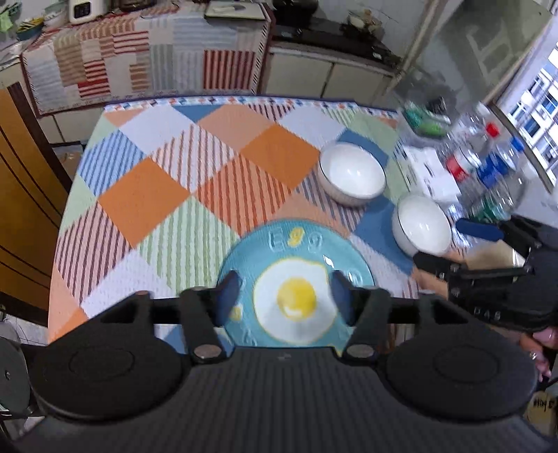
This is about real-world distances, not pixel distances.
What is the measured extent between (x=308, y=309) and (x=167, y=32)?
1217mm

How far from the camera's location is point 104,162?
38.9cm

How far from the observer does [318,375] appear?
0.05 m

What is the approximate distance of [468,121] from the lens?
421 millimetres

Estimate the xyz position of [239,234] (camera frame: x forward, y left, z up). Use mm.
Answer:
(375, 62, -27)

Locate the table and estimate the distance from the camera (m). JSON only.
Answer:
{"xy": [146, 195], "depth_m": 0.376}

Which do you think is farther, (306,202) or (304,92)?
(304,92)

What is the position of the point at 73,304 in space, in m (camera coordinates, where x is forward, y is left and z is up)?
(0.261, 0.293, -0.123)

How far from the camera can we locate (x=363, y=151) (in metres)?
0.44

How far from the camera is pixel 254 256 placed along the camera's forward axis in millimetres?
321

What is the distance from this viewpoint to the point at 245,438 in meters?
0.03

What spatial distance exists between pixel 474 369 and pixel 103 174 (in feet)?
1.67

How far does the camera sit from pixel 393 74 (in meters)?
1.24

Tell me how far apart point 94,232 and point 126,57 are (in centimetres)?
106.7

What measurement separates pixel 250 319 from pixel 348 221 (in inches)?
9.11

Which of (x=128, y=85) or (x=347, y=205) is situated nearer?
(x=347, y=205)

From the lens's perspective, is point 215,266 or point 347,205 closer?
point 215,266

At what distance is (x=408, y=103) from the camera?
0.54 meters
